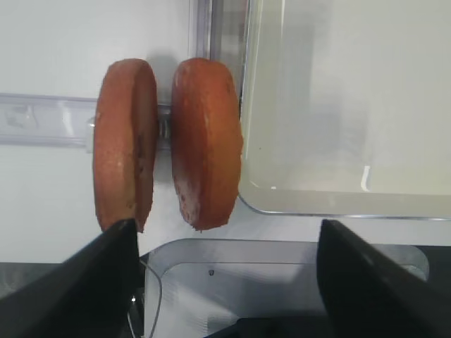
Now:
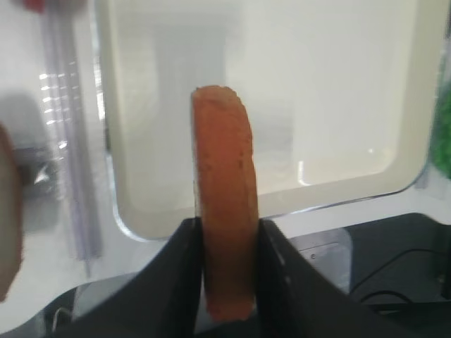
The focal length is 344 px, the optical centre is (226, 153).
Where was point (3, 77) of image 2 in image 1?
[158, 38]
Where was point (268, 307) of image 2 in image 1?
on the gripper
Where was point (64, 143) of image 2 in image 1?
hidden
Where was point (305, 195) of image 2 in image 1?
[414, 198]
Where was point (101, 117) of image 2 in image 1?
hidden
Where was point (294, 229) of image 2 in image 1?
[392, 232]
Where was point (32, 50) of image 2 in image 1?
[187, 16]
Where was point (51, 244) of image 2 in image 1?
[166, 196]
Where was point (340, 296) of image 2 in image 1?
on the gripper
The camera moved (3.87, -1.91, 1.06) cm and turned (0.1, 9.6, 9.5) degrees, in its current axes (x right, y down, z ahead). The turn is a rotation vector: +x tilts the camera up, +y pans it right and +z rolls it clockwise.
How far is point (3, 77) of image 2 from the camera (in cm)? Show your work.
Match in image 1: (158, 38)
Lens distortion: small
Without the rotation = (158, 38) rotated by (-0.1, -9.6, -9.5) degrees = (76, 51)
Disparity in x = 76 - 3 = 73 px
Pixels from centre = 76 - 226 = -150 px
Depth = (focal length * move right - pixels from centre * move ahead) / disparity = (344 * 3.87 - (-150) * 1.06) / 73 = (1331.28 - (-159)) / 73 = 1490.28 / 73 = 20.4 cm
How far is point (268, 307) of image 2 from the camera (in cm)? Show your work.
Match in image 1: it moves with the camera, so can't triangulate
Estimated depth: about 9.4 cm
